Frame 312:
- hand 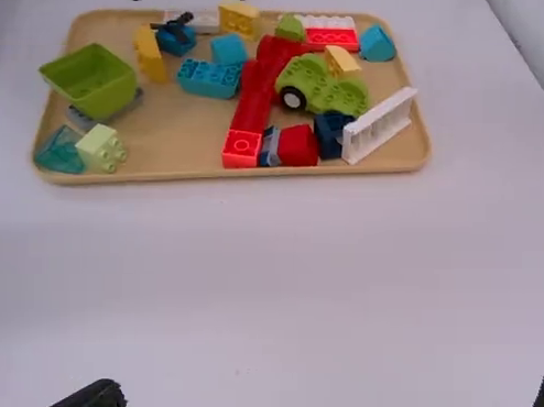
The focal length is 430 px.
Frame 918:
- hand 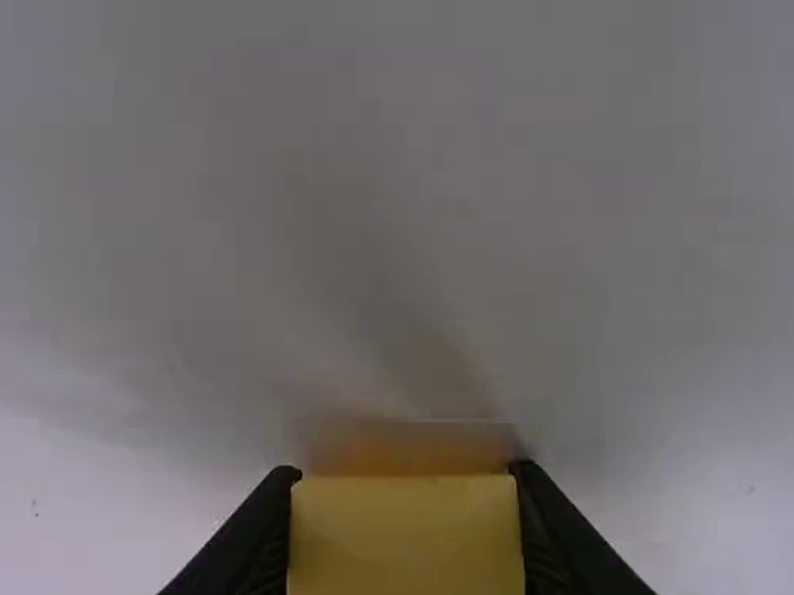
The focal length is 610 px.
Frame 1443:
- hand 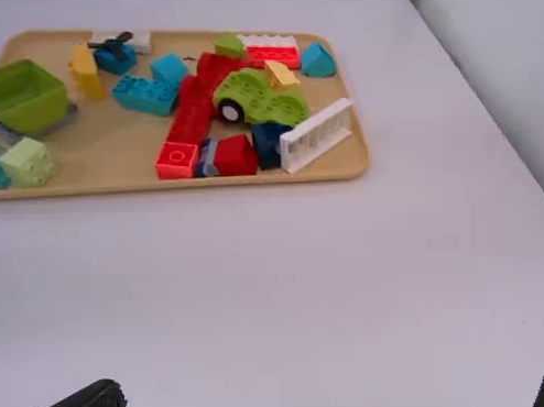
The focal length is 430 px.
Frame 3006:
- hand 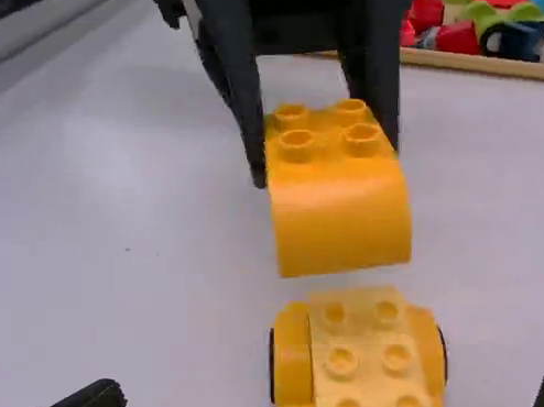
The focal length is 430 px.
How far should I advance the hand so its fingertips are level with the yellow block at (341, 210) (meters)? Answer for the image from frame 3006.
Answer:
about 0.020m
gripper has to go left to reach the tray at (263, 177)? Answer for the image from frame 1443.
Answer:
yes
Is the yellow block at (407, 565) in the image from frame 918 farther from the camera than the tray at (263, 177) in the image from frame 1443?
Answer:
no
